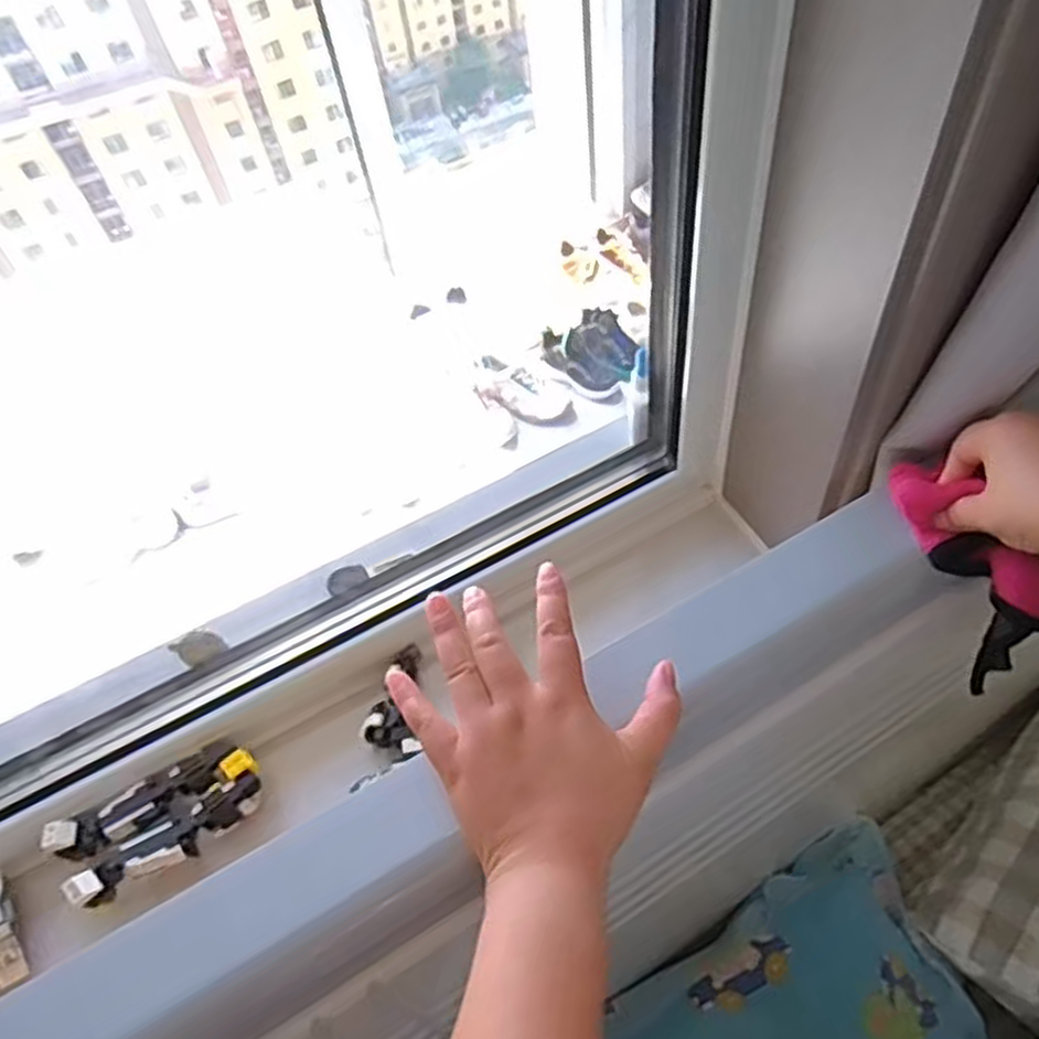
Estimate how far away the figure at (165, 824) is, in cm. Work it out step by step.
Edge pixels: (61, 885), (262, 787)
Physical size ≈ 15.3 cm
Apparent size = √((262 − 61)² + (885 − 787)²) = 224 px
Focal length ≈ 850 px
Depth = focal length × physical size ÷ apparent size = 850 × 15.3 ÷ 224 = 58.1 cm
